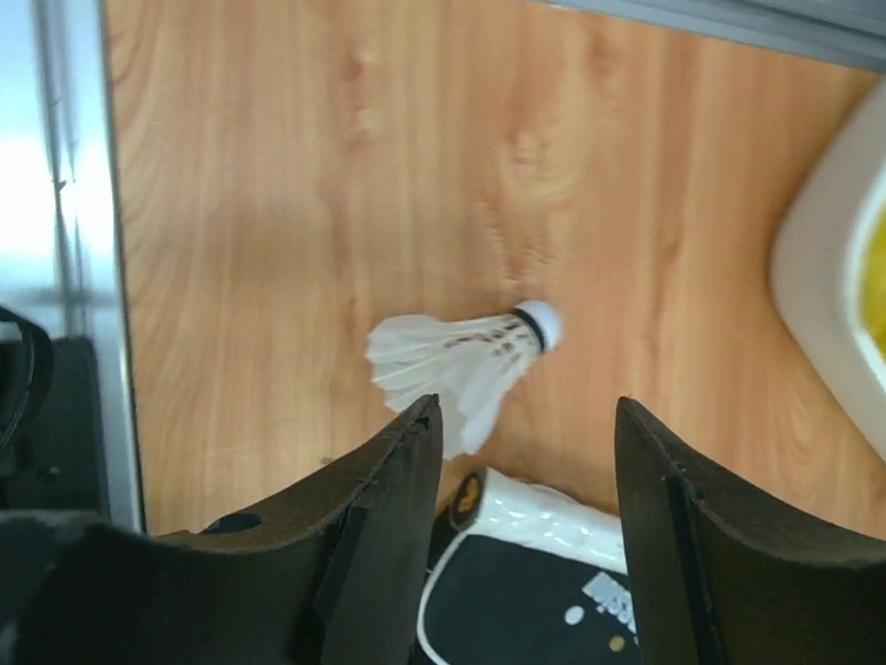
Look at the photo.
Which side of the metal rail located at (18, 180) is the inner side, facing the white racket handle located at (544, 516), in the image, left or right?
Right.

If the metal rail located at (18, 180) is the target, is a leftward correction in the camera view the wrong move?
No.

Does the right half of the photo contain more or less of the dish located at (823, 312) than the left half?
More.

If the image is revealed gradually from the bottom up, which of the shuttlecock located at (458, 358) or the white racket handle located at (544, 516) appears first?
The white racket handle.

If this photo were rotated 180 degrees, which would then sit nearer the bottom edge, the metal rail located at (18, 180) or the white racket handle located at (544, 516)?
The metal rail.

